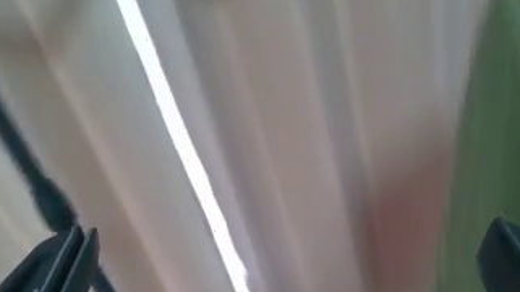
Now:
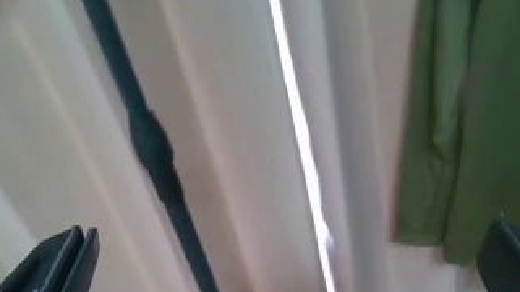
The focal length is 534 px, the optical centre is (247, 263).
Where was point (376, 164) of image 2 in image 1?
[277, 200]
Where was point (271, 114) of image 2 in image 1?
[171, 168]
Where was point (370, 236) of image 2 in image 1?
[283, 264]
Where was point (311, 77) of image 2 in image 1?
[200, 133]
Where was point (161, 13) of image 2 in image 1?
[59, 91]
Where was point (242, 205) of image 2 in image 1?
[160, 251]
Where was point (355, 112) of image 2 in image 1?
[247, 158]
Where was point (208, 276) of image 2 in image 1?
out of view
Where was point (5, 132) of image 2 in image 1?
out of view
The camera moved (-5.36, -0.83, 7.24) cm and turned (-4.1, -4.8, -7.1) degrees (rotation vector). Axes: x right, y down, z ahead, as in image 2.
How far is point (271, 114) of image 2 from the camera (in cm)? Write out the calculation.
In image 1: (171, 168)
Lens distortion: small
Corrected for the turn = (171, 168) rotated by (4.1, 4.8, 7.1) degrees = (230, 123)
Disparity in x = 230 - 271 = -41 px
Pixels from centre = 230 - 247 = -17 px
Depth = (focal length * move right - pixels from centre * move ahead) / disparity = (534 * (-5.36) - (-17) * 7.24) / (-41) = (-2862.24 - (-123.08)) / (-41) = -2739.16 / (-41) = 66.8 cm
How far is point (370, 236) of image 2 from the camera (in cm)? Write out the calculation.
In image 1: (283, 264)
Lens distortion: small
Corrected for the turn = (283, 264) rotated by (4.1, 4.8, 7.1) degrees = (330, 233)
Disparity in x = 330 - 370 = -40 px
Pixels from centre = 330 - 247 = 83 px
Depth = (focal length * move right - pixels from centre * move ahead) / disparity = (534 * (-5.36) - 83 * 7.24) / (-40) = (-2862.24 - 600.92) / (-40) = -3463.16 / (-40) = 86.6 cm
